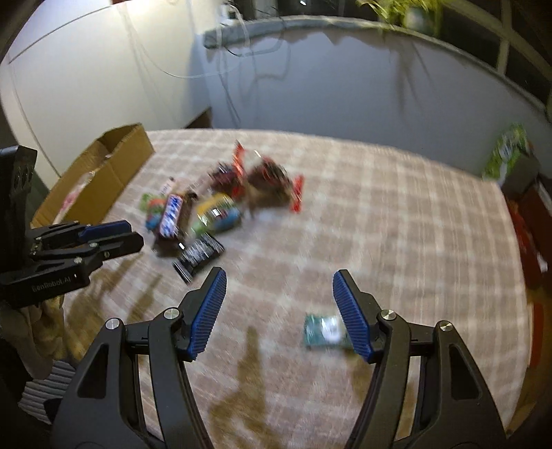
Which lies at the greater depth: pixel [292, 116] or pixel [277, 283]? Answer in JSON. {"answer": "pixel [292, 116]"}
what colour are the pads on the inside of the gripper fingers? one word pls Blue
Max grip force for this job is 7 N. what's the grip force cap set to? The grip force is capped at 7 N.
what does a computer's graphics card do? It processes and renders the images that get shown on the display.
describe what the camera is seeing A black two-fingered gripper with blue pads is held over a table with a checked cloth, with several small packets, a cardboard box to the left and plants in the background.
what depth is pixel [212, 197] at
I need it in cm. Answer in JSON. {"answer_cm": 24.1}
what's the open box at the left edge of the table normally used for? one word Storage
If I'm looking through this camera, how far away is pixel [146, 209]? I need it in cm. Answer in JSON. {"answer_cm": 24.4}
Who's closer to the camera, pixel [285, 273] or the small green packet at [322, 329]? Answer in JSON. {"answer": "small green packet at [322, 329]"}
